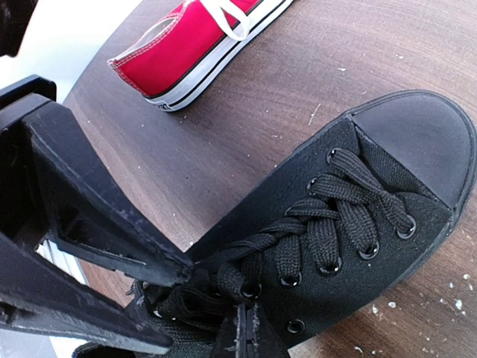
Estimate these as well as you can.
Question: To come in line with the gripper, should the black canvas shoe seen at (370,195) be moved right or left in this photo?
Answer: Left

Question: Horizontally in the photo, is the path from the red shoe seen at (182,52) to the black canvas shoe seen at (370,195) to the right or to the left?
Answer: Right

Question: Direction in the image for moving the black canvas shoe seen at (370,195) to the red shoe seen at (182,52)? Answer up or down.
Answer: Up

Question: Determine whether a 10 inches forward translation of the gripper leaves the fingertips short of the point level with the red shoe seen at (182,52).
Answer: No

